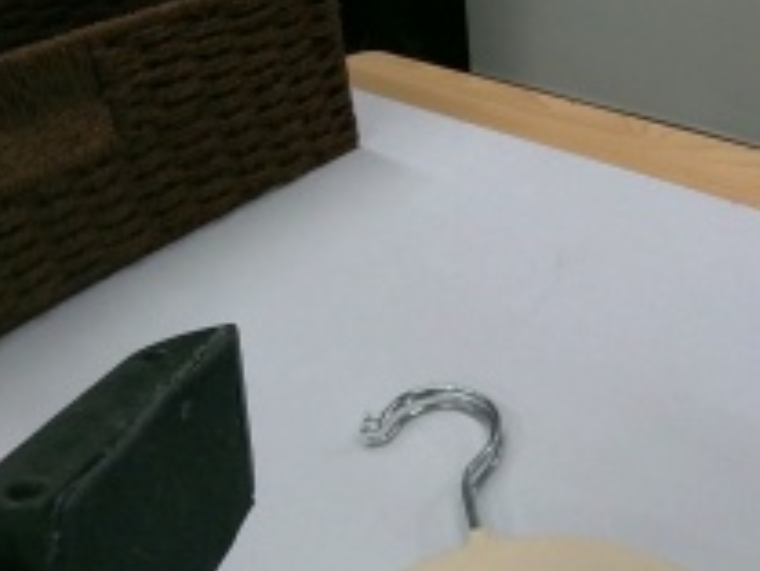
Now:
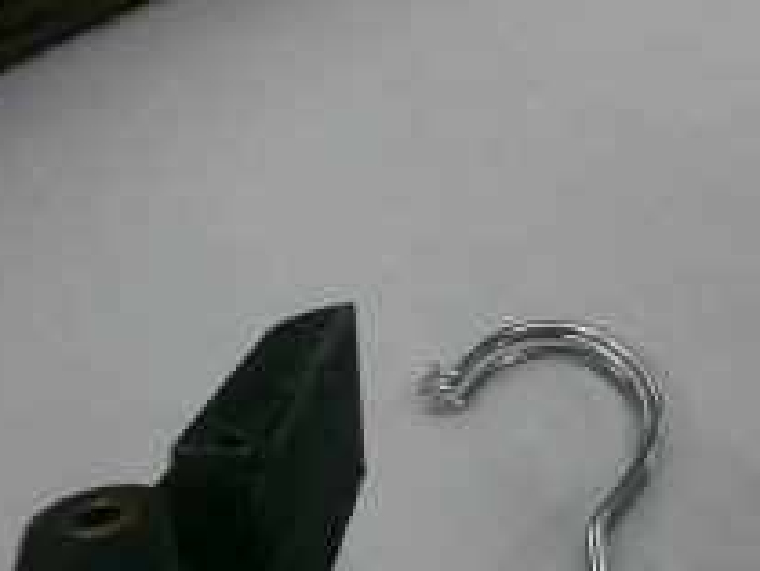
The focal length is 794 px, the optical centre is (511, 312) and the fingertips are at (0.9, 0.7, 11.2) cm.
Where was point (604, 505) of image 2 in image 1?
[472, 474]
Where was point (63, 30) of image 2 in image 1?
[106, 270]
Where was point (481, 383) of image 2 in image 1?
[399, 426]
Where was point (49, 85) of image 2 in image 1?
[99, 304]
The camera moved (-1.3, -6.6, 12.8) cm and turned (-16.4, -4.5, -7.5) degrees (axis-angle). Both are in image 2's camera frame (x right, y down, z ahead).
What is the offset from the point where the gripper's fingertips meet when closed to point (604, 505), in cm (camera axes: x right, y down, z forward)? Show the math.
In image 1: (472, 474)
Lens distortion: small
Without the rotation = (472, 474) rotated by (16.4, 4.5, 7.5) degrees = (529, 243)
Parallax in y = 243 - 505 = -262 px
Pixels from centre = 243 - 312 = -69 px
Depth = (focal length × move down - pixels from centre × move ahead) / parallax = (794 × (-6.6) - (-69) × 12.8) / (-262) = (-5240.4 - (-883.2)) / (-262) = -4357.2 / (-262) = 16.6 cm
Right of the camera = (x - centre x) × depth / focal length = (604 - 511) × 16.6 / 794 = 1.9 cm
Down from the camera = (y - centre y) × depth / focal length = (505 - 312) × 16.6 / 794 = 4.0 cm
Offset = (right, down, depth) - fingertips = (1.9, 4.0, 16.6) - (0.9, 0.7, 11.2) = (1.0, 3.3, 5.4) cm
Is that point where the fingertips would close? no
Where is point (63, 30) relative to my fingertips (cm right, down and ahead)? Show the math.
In image 1: (106, 270)
Lens distortion: small
Without the rotation = (106, 270) rotated by (16.4, 4.5, 7.5) degrees = (182, -13)
Parallax in x = 182 - 63 = 119 px
Pixels from centre = 182 - 511 = -329 px
Depth = (focal length × move right - pixels from centre × move ahead) / parallax = (794 × (-1.3) - (-329) × 12.8) / 119 = (-1032.2 - (-4211.2)) / 119 = 3179 / 119 = 26.7 cm
Right of the camera ≈ -15.2 cm
Down from the camera ≈ -9.6 cm
Offset = (right, down, depth) - fingertips = (-15.2, -9.6, 26.7) - (0.9, 0.7, 11.2) = (-16.1, -10.3, 15.5) cm
Is that point where the fingertips would close? no
